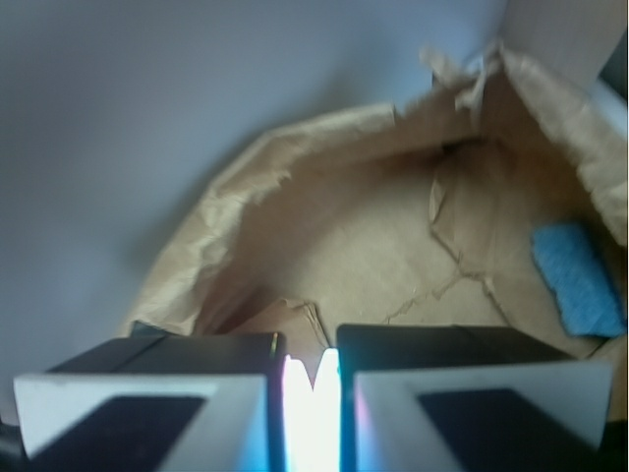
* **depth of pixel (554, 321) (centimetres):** 18.9
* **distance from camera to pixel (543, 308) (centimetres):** 19.3
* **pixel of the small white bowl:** not in this picture
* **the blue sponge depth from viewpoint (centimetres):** 18.6
